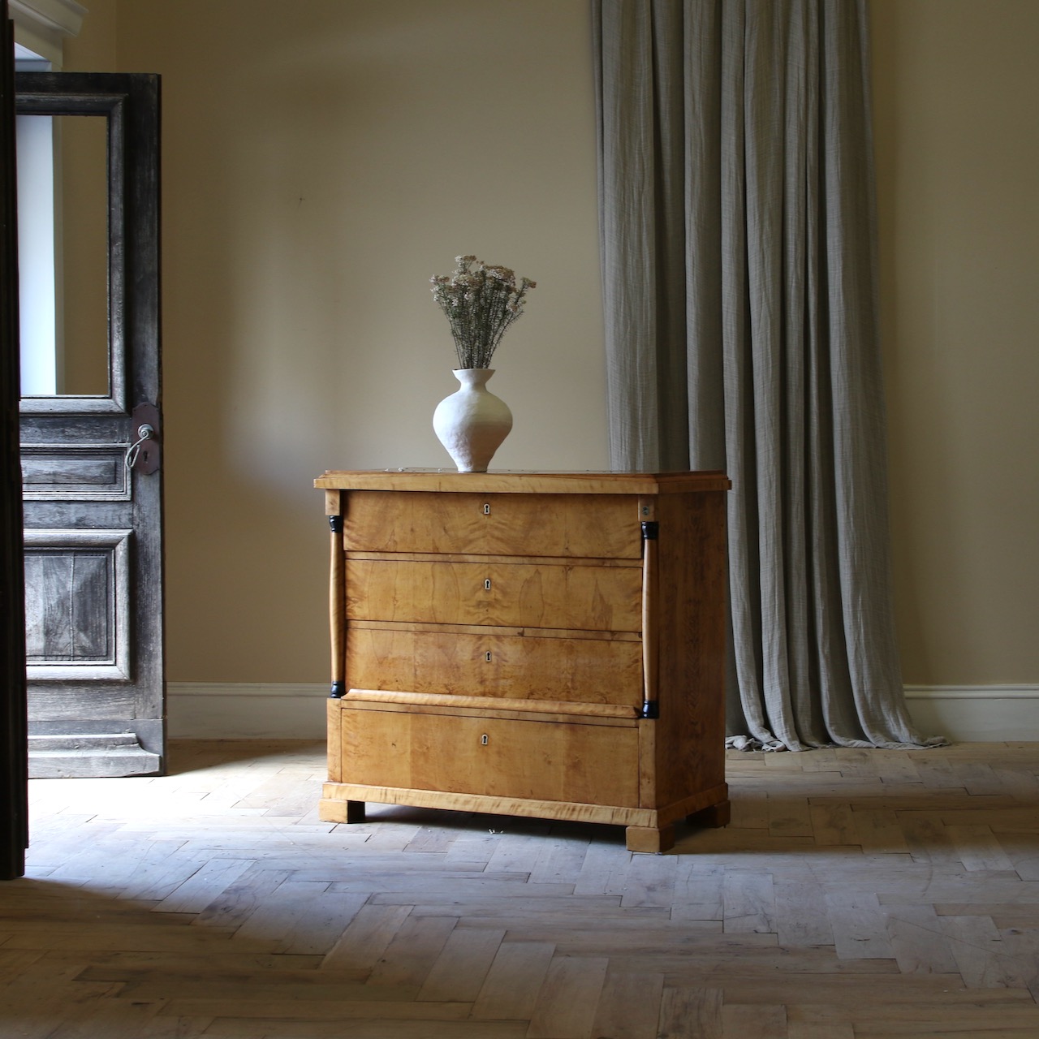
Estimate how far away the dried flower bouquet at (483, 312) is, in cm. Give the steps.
Edge pixels: (511, 269), (460, 368)
Physical size ≈ 28.0 cm
Size in pixels = √((511 - 460)² + (368 - 269)²) = 111 px
Focal length ≈ 1240 px
Depth = focal length · physical size / size in pixels = 1240 · 28.0 / 111 = 312.8 cm
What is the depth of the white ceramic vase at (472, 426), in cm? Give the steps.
Edge pixels: (472, 368), (472, 472)
Physical size ≈ 25.9 cm
Size in pixels = 472 - 368 = 104 px
Depth = focal length · physical size / size in pixels = 1240 · 25.9 / 104 = 308.8 cm
